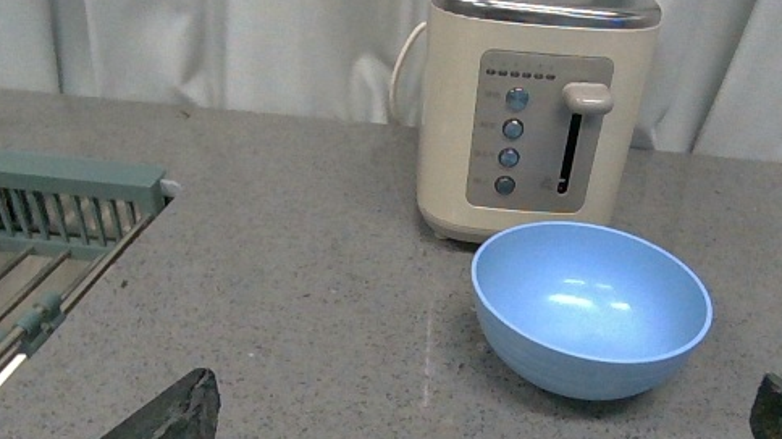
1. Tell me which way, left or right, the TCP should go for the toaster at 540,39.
right
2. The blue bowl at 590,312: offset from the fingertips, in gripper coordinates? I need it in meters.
0.102 to the right, 0.166 down and 0.274 forward
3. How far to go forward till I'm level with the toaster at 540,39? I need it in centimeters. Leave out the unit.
33.7
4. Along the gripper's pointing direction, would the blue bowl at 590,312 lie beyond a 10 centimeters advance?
Yes
